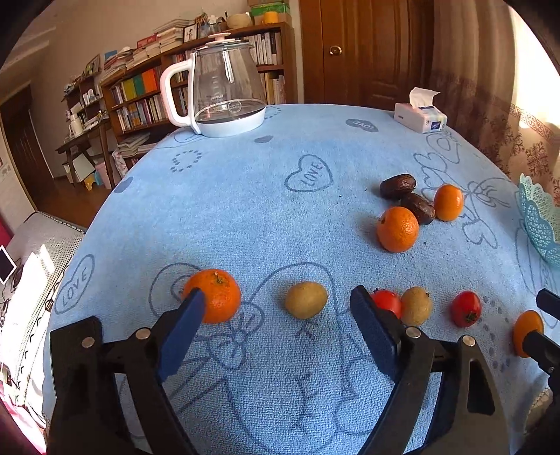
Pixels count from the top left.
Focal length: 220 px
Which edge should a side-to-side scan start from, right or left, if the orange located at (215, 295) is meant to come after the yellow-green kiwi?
right
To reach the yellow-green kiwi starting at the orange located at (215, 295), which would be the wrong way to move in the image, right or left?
left
